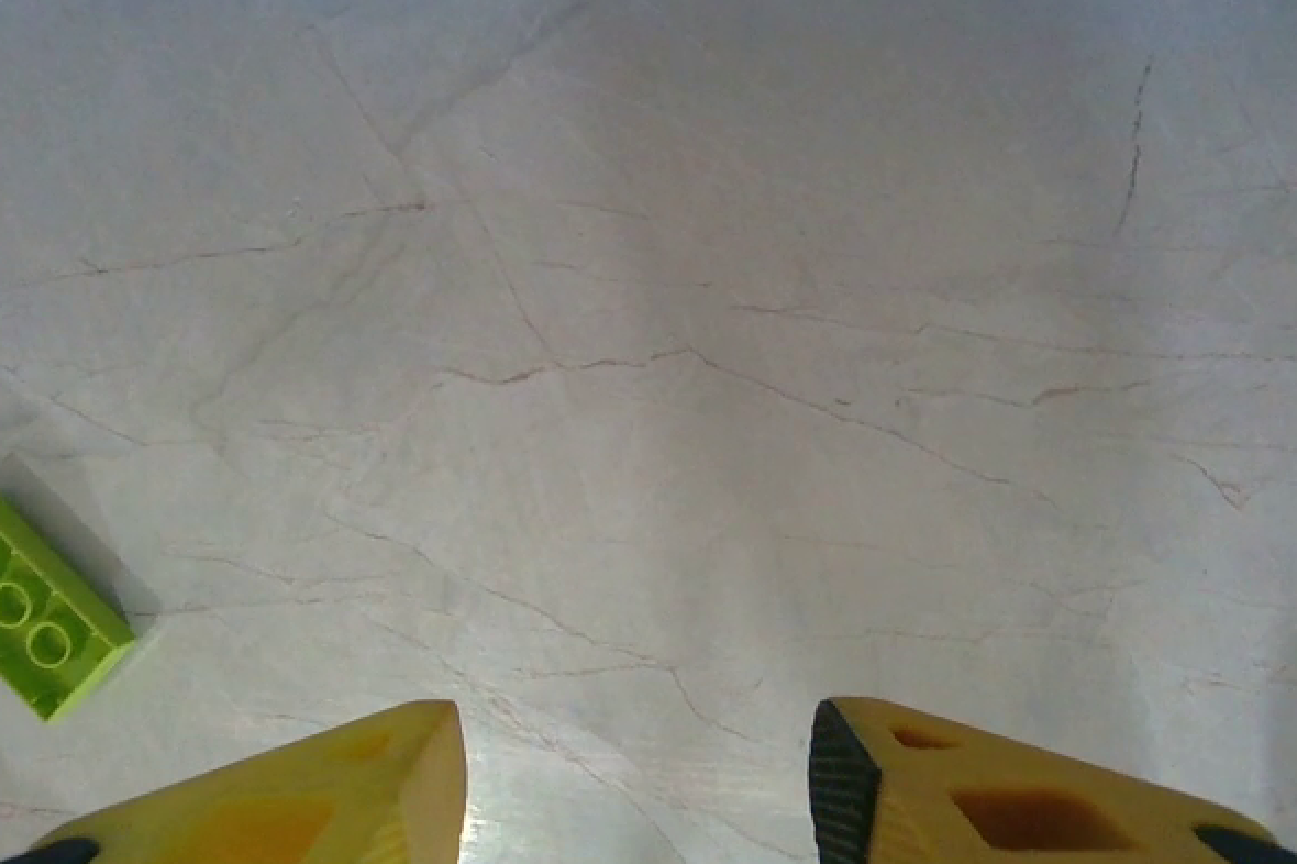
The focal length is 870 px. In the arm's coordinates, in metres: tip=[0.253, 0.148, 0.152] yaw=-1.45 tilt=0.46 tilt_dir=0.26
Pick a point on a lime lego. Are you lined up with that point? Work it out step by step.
Lime lego: at (23, 603)
Spot straight below the gripper: (673, 547)
Offset right in the picture: about -0.186 m
Offset up in the picture: about -0.016 m
Picture right, in the arm's axes = (cos(yaw), sin(yaw)) = (cos(-1.45), sin(-1.45)) = (0.121, -0.993)
Picture up, in the arm's axes = (-sin(yaw), cos(yaw)) = (0.993, 0.121)
Move = offset right * picture right + offset up * picture up = -0.186 * (0.121, -0.993) + (-0.016) * (0.993, 0.121) = (-0.038, 0.183) m
Target = tip + move = (0.253, 0.148) + (-0.038, 0.183) = (0.215, 0.331) m
Distance to move = sqrt((-0.038)^2 + 0.183^2) = 0.187 m
Lined up (within 0.02 m)? 0.187 >= 0.02, so no
